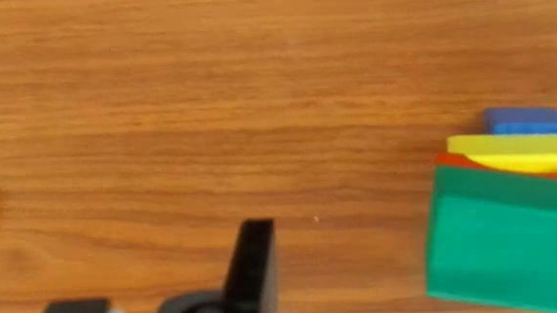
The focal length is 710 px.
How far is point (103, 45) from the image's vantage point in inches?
12.26

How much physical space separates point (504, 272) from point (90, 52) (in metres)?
0.20

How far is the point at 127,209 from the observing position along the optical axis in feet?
1.08

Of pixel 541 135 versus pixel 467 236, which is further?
pixel 541 135

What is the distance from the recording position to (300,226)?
317mm

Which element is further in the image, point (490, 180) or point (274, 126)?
point (274, 126)

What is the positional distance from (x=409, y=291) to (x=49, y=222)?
16.7 centimetres

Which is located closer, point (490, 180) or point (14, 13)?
point (490, 180)

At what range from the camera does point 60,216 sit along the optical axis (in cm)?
33.6

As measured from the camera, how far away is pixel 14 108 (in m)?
0.33

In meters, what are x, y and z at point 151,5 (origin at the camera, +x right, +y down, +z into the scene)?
(-0.052, -0.063, 0.304)

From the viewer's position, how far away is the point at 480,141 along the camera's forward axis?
0.25 m

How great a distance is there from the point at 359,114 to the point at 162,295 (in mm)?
126

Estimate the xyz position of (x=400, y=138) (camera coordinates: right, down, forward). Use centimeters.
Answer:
(5.2, -0.8, 30.0)

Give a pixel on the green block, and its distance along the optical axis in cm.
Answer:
(545, 241), 18.6 cm

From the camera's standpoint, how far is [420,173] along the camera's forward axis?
0.987 ft

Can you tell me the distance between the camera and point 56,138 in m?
0.33

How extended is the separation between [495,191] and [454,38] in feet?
0.36
